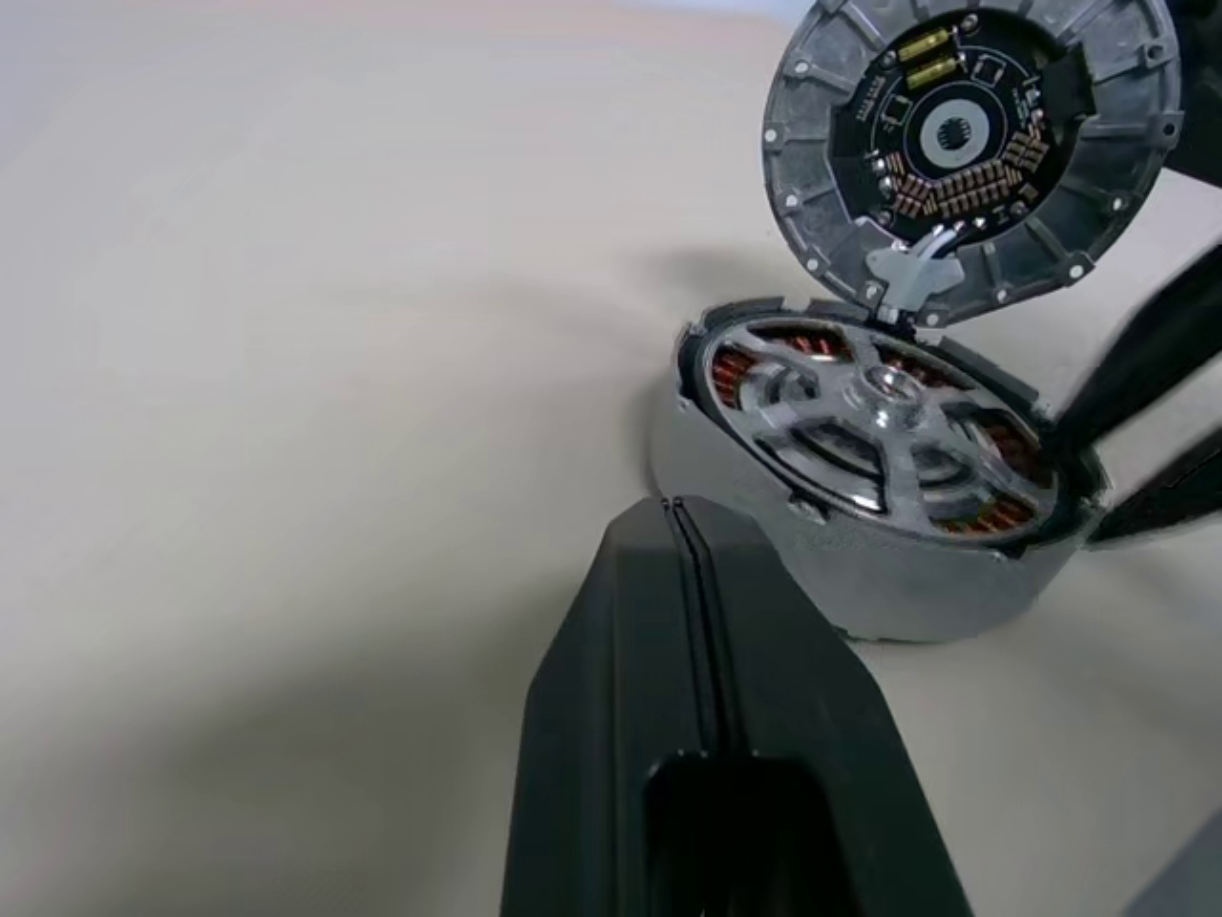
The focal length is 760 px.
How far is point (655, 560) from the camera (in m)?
0.075
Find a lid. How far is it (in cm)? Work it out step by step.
Position in the image: (961, 157)
Edge pixels: (764, 163), (1161, 163)
Apparent span = 1161 - 764 = 397 px
Physical span ≈ 8.2 cm
Distance = focal length · physical span / apparent span = 760 · 8.2 / 397 = 15.7 cm
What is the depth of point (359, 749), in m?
0.112
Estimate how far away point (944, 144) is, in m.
0.168
